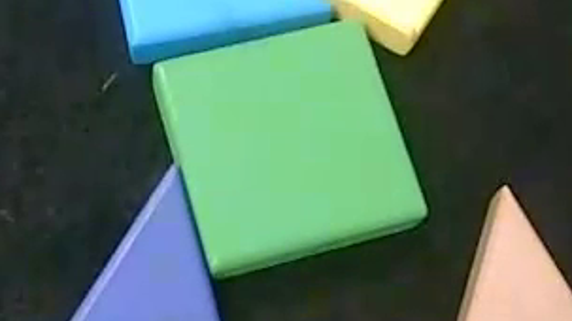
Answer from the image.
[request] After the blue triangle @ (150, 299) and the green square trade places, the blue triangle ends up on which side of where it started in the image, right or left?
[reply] right
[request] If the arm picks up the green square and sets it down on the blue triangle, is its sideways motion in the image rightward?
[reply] no
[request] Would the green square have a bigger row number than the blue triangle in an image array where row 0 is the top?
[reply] no
